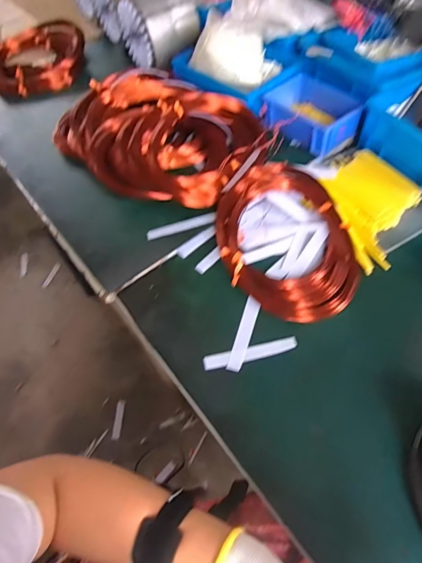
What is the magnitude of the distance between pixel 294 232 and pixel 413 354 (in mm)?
214

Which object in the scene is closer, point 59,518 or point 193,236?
point 59,518

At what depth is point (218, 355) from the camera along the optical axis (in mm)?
435

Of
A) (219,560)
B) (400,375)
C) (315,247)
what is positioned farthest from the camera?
(315,247)

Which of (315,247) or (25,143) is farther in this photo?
(25,143)

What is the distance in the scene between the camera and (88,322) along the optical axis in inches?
54.92

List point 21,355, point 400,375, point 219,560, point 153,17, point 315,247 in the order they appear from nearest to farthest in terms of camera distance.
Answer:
1. point 219,560
2. point 400,375
3. point 315,247
4. point 153,17
5. point 21,355

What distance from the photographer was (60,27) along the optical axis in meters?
0.864

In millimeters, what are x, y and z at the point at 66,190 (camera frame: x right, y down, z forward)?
(-245, -155, 623)

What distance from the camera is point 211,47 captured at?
640 mm

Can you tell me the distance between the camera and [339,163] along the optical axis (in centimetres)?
57.4

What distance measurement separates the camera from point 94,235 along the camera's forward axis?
22.21 inches

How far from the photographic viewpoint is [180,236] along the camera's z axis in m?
0.528

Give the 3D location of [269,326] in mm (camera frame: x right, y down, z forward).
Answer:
(72, 55, 451)

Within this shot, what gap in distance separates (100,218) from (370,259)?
15.96 inches

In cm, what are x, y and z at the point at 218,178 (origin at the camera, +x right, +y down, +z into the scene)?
(1.2, -16.3, 58.0)

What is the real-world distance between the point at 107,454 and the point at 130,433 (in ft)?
0.290

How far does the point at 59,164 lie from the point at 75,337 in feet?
2.784

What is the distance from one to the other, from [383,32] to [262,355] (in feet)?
1.906

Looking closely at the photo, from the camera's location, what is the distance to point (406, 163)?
54.5cm

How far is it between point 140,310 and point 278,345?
0.583 ft

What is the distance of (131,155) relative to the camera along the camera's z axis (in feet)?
1.864

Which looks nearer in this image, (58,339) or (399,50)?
(399,50)
